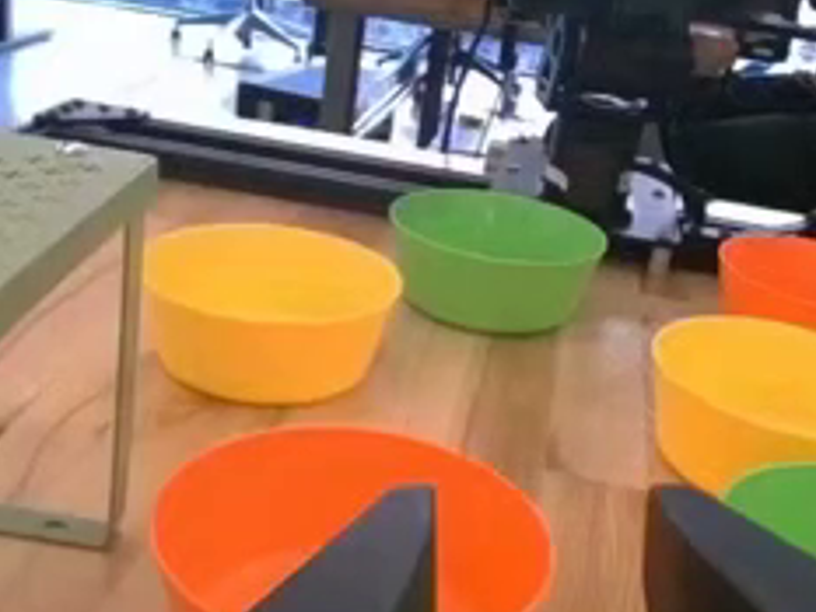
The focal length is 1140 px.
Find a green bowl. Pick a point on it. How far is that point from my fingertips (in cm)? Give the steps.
Where the fingertips would meet: pixel (551, 545), depth ~ 11.0 cm
Green bowl: pixel (534, 236), depth ~ 66.9 cm
Ahead = object depth - fingertip depth = 66.9 - 11.0 = 55.9 cm
Right of the fingertips ~ 4.2 cm
Down from the fingertips ~ -8.5 cm
Total distance = sqrt(ahead**2 + right**2 + down**2) = sqrt(55.9**2 + 4.2**2 + (-8.5)**2) = 56.7 cm
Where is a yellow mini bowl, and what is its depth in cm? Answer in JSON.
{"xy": [253, 340], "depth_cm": 47.2}
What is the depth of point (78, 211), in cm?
29.3
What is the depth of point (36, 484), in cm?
41.7
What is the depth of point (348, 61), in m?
2.25
